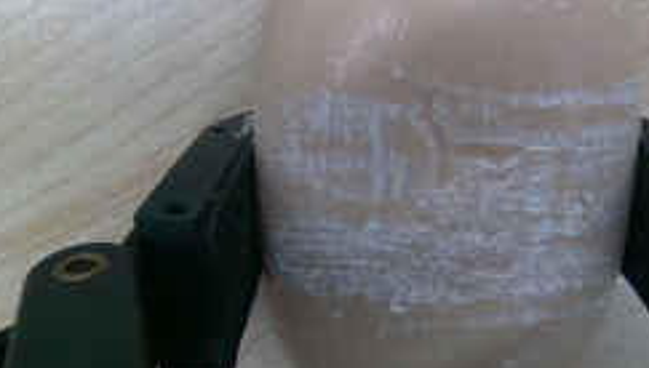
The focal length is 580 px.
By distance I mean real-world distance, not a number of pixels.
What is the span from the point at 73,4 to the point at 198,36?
22 millimetres

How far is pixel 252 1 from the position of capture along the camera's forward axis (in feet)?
0.324

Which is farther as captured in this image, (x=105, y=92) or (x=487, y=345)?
(x=105, y=92)

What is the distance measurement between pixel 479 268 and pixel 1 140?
0.086m

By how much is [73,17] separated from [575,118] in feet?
0.273

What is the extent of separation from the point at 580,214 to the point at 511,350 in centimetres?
2.2

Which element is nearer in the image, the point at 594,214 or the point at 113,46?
the point at 594,214

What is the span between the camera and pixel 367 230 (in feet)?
0.258

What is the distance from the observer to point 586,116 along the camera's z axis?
73 millimetres

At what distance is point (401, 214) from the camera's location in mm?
77

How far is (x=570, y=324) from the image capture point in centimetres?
8.1

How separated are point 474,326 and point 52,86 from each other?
0.082m

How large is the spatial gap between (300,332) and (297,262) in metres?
0.012

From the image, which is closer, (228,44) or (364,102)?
(364,102)

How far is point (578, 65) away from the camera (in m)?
0.072

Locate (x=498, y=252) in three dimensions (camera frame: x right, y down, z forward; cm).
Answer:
(2.4, 0.9, 7.7)

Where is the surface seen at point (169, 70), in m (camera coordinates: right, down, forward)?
(-0.027, -0.020, 0.103)

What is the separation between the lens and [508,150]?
0.241ft

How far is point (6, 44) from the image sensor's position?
4.07 inches

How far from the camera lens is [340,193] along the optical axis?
78 mm

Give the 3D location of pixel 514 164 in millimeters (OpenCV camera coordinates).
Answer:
(25, -3, 74)
